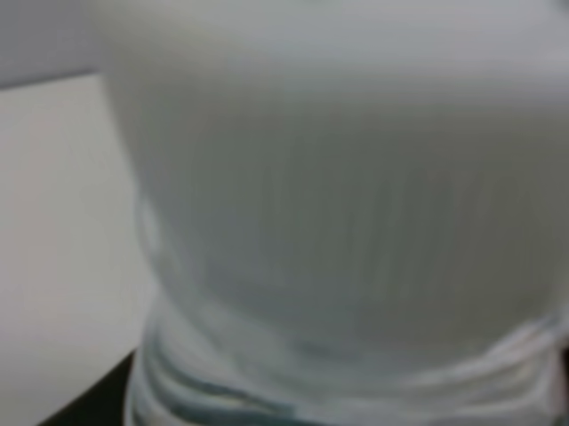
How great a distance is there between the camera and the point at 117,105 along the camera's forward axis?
0.276 m

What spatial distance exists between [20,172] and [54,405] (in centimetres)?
11.5

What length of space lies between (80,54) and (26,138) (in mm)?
69

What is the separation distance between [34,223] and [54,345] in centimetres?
6.1

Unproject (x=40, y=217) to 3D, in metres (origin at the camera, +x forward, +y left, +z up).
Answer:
(0.236, 0.108, -0.001)

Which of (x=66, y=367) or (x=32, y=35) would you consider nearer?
(x=66, y=367)

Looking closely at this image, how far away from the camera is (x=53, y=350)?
0.199 m

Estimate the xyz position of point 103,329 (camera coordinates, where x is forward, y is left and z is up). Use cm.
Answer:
(20.6, 7.1, -4.3)

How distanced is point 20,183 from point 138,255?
6.8 cm

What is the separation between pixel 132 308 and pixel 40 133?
113 millimetres

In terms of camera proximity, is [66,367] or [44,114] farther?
[44,114]

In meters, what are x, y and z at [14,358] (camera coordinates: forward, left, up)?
(0.195, 0.099, -0.051)

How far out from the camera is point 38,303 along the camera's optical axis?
0.688ft

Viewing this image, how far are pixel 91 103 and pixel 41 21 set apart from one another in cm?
6.5

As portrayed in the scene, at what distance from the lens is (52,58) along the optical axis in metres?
0.304

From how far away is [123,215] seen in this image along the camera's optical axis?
243mm

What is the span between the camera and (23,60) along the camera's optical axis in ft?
0.989

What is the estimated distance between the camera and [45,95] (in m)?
0.287

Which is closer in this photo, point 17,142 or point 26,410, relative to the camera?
point 26,410

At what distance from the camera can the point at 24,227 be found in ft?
0.760

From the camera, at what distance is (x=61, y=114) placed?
280mm
